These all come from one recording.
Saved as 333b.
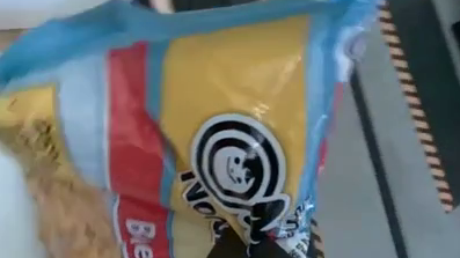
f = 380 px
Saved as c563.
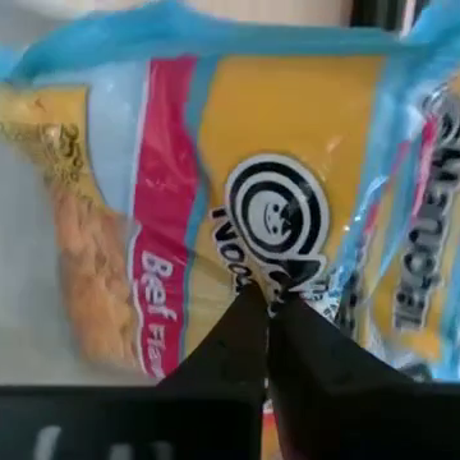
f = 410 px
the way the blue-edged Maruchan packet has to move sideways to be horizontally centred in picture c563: left.
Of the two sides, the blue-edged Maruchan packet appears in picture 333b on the left.
